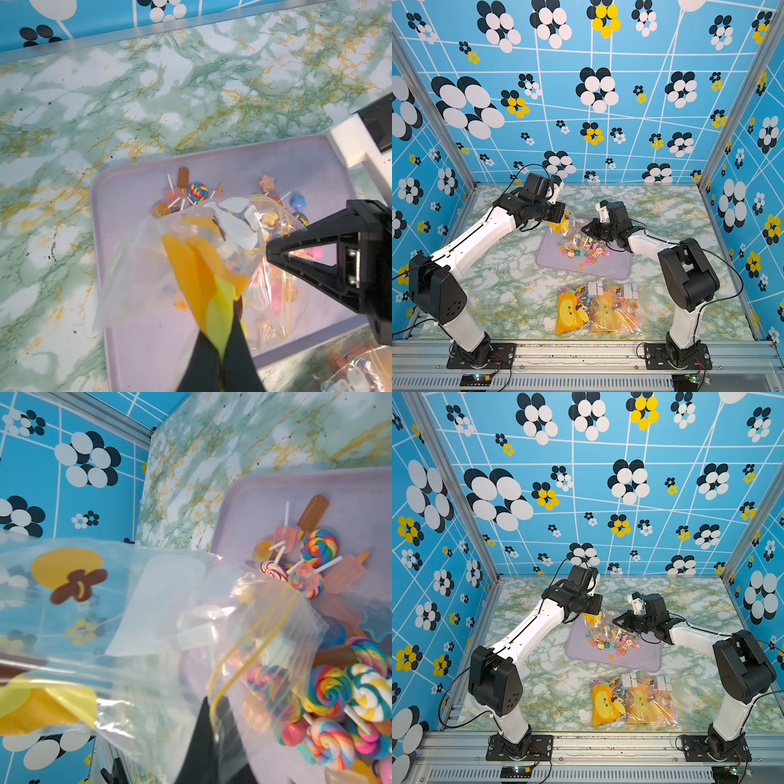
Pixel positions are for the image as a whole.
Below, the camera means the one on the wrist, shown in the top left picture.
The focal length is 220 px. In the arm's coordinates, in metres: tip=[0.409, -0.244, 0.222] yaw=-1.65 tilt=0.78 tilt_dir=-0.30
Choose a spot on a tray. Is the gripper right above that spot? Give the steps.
Tray: pixel (136, 339)
Spot straight below the gripper: (183, 271)
Error right in the picture ≈ -0.054 m
Error up in the picture ≈ -0.071 m
Picture right, in the arm's axes = (cos(yaw), sin(yaw)) = (cos(-1.65), sin(-1.65)) = (-0.079, -0.997)
Picture up, in the arm's axes = (-sin(yaw), cos(yaw)) = (0.997, -0.079)
Move = error right × picture right + error up × picture up = -0.054 × (-0.079, -0.997) + (-0.071) × (0.997, -0.079) = (-0.067, 0.059) m
Goal = tip + move = (0.409, -0.244) + (-0.067, 0.059) = (0.342, -0.185) m
Distance to move = √((-0.067)² + 0.059²) = 0.089 m
Lined up (within 0.02 m)? 0.089 ≥ 0.02, so no
